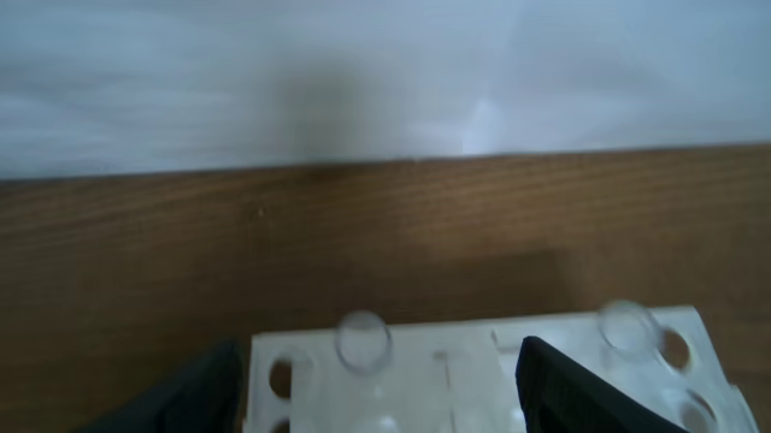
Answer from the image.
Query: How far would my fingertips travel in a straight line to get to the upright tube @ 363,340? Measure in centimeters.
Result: 5.7 cm.
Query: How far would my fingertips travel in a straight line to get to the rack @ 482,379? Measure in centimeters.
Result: 6.9 cm.
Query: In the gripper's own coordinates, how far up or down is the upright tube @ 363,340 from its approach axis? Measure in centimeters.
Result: 3.6 cm down.
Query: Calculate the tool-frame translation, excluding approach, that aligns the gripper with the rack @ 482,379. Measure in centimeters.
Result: 3.7 cm right, 4.6 cm down.
